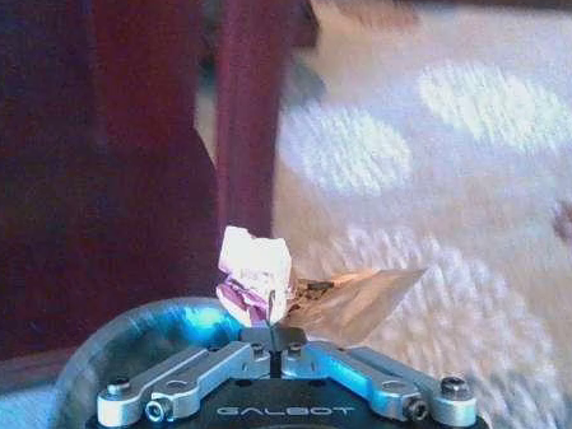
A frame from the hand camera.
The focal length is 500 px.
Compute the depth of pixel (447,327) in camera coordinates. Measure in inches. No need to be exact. Roughly 31 inches
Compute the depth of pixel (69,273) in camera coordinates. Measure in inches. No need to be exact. Roughly 24 inches
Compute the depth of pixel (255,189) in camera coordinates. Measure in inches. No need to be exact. Roughly 23 inches
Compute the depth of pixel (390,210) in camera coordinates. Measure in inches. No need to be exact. Roughly 38 inches
